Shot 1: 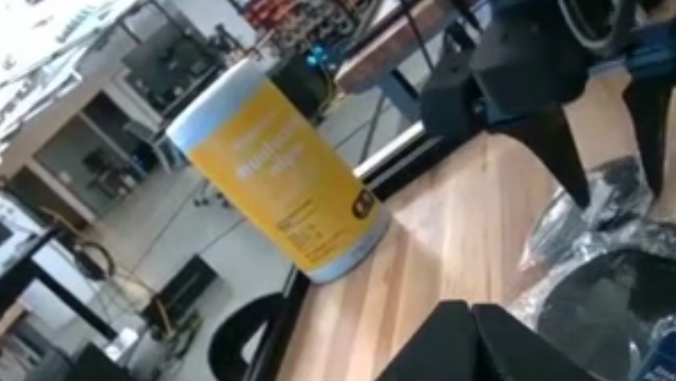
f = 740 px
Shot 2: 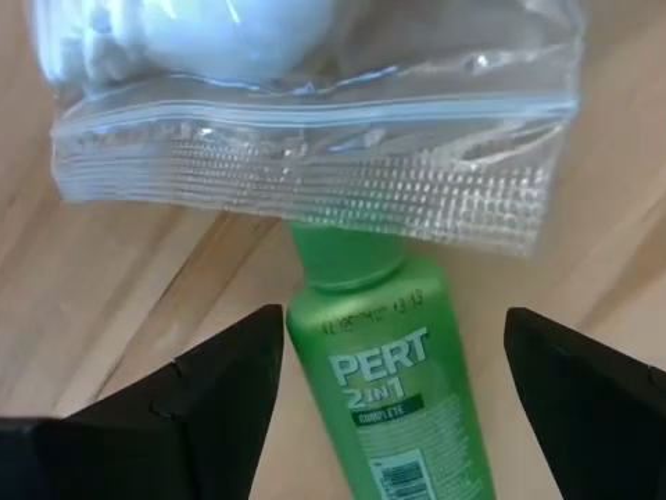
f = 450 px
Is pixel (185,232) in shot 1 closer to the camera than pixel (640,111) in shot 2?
No
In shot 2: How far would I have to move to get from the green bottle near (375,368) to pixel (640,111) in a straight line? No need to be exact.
10 cm
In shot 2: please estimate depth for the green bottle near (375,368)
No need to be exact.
9 cm
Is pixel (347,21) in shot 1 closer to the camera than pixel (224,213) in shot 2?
No
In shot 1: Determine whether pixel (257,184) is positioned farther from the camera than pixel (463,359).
Yes
